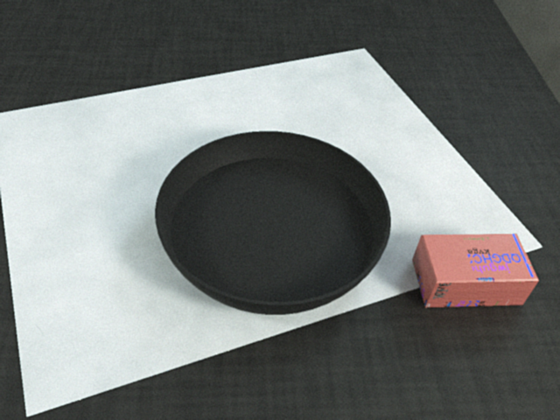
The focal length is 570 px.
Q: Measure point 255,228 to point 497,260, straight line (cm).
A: 14.6
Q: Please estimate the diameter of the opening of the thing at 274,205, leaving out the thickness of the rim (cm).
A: 14.1
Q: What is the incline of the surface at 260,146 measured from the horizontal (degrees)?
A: 70
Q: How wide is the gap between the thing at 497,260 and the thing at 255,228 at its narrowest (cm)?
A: 1.8
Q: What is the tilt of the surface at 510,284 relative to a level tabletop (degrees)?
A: 88
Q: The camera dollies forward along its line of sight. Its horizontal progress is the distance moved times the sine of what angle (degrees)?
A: 43
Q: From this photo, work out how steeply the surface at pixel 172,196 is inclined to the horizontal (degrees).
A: 69
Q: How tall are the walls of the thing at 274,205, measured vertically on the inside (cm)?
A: 1.9
